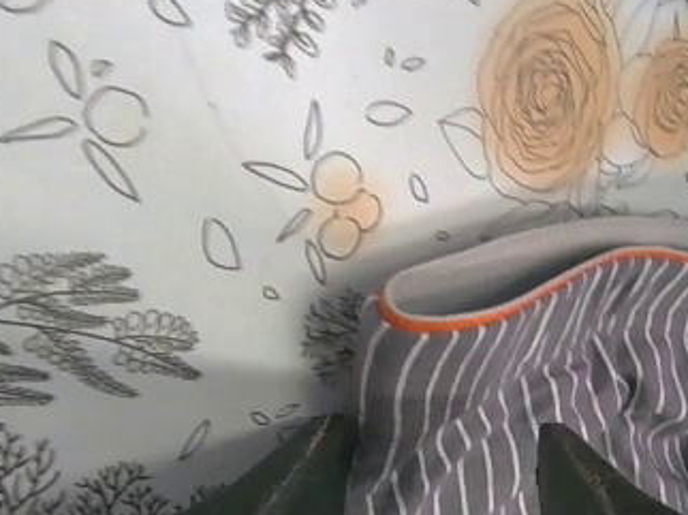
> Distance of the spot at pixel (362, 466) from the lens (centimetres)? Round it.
Looks like 16 centimetres.
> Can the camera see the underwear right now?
yes
